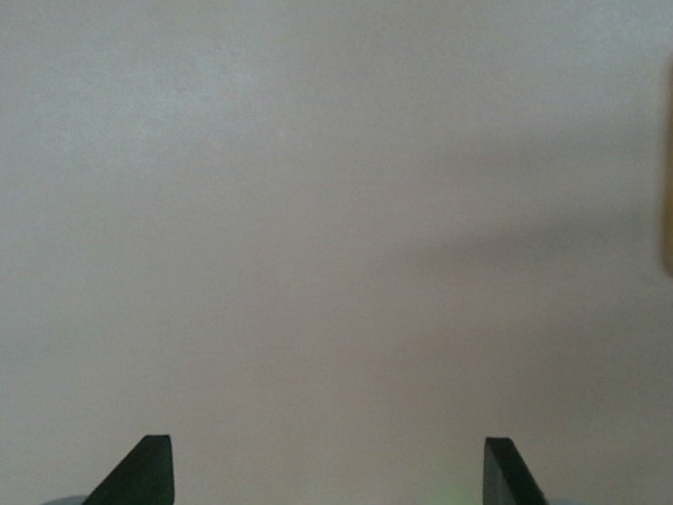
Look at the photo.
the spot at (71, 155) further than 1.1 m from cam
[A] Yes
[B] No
B
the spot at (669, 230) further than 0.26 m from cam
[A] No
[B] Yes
B
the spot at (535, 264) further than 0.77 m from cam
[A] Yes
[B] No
B
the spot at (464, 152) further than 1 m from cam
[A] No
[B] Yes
A
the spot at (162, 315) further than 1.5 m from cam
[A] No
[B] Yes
A
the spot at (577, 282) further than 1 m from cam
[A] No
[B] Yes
A
